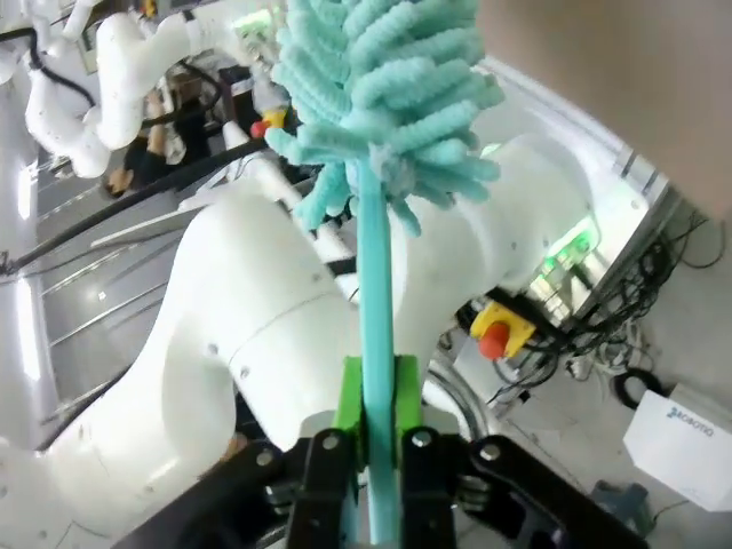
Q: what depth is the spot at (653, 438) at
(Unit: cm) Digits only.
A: 106.8
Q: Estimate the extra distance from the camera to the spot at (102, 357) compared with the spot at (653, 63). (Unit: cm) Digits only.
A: 251.1
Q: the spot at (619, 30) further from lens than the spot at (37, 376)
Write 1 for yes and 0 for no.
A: 0
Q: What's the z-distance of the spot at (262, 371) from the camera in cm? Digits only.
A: 28.2
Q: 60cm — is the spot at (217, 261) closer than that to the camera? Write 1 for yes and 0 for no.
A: 1
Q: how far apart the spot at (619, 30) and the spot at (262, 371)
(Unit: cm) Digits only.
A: 33.2
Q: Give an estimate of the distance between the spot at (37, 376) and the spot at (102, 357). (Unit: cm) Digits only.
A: 61.7
